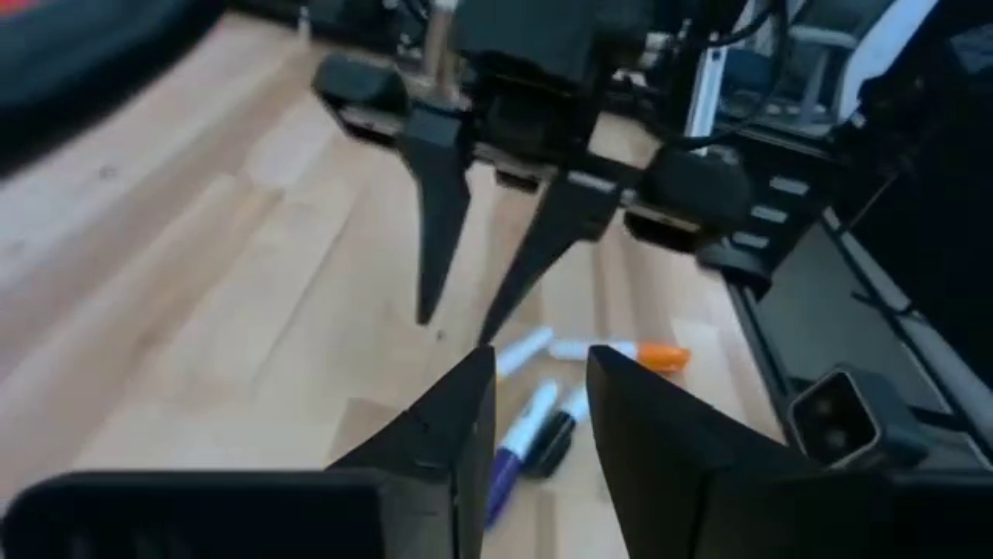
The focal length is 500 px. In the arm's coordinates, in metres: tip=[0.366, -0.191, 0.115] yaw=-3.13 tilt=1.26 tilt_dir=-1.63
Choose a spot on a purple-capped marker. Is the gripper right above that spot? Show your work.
Purple-capped marker: at (515, 444)
Going straight down, the gripper lands: below the image
Gap right in the image ≈ 0.020 m
Gap up in the image ≈ 0.056 m
Image right, in the arm's axes = (cos(yaw), sin(yaw)) = (cos(-3.13), sin(-3.13)) = (-1.000, -0.012)
Image up, in the arm's axes = (-sin(yaw), cos(yaw)) = (0.012, -1.000)
Move = gap right · image right + gap up · image up = 0.020 · (-1.000, -0.012) + 0.056 · (0.012, -1.000) = (-0.019, -0.056) m
Goal = tip + move = (0.366, -0.191) + (-0.019, -0.056) = (0.347, -0.247) m
Length of the move = √((-0.019)² + (-0.056)²) = 0.059 m
Lined up (within 0.02 m)? 0.059 ≥ 0.02, so no
